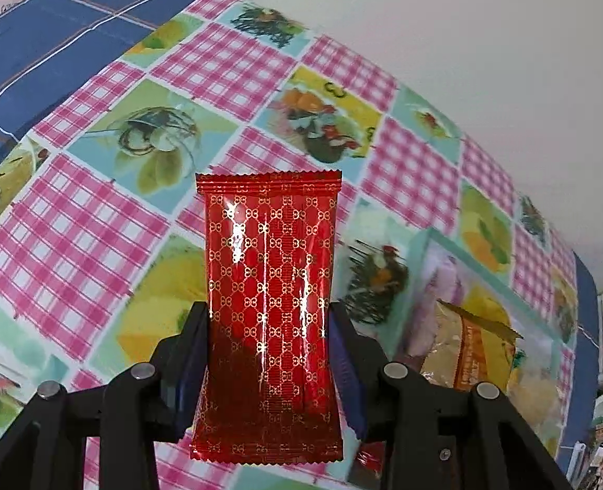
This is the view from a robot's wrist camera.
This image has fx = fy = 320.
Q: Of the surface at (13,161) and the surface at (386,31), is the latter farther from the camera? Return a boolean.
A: True
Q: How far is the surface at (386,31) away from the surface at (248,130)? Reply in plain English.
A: Just about 24.6 cm.
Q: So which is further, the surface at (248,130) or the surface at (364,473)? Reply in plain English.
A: I'd go with the surface at (248,130).
